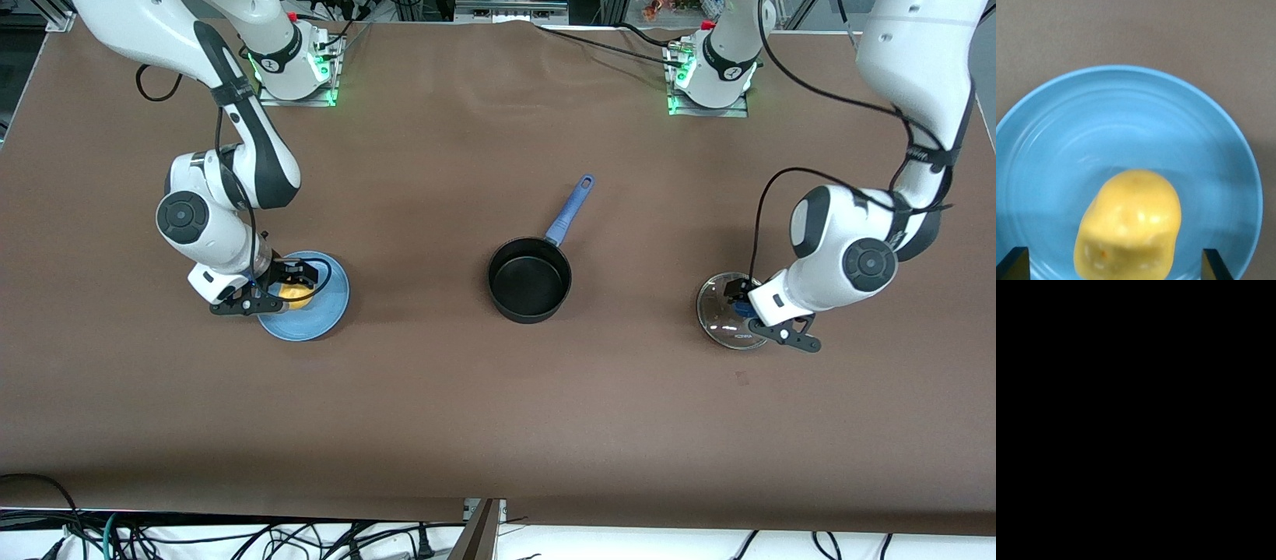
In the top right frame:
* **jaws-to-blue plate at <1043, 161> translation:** left by 2in / up by 2in / forward by 2in
